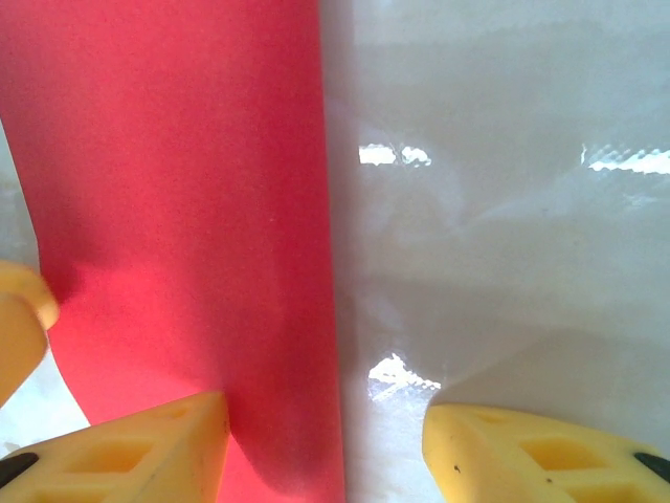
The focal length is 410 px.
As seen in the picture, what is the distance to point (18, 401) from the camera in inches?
5.00

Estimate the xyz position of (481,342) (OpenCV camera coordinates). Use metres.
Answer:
(0.026, 0.015, 0.072)

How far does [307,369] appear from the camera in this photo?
81mm

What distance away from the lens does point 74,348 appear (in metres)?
0.107

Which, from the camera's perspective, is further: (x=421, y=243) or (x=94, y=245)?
(x=94, y=245)

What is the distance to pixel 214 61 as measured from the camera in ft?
0.215

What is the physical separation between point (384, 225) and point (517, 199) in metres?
0.021

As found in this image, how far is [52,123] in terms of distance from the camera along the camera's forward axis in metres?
0.083

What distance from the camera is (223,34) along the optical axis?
2.50 inches

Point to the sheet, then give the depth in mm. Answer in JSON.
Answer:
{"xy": [178, 210], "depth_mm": 80}

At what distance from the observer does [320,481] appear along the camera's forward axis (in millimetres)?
92

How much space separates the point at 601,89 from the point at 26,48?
0.099 meters

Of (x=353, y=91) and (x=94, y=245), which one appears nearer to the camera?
(x=353, y=91)

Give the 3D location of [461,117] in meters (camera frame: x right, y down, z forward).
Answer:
(0.019, -0.021, 0.061)

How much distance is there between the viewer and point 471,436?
0.235ft
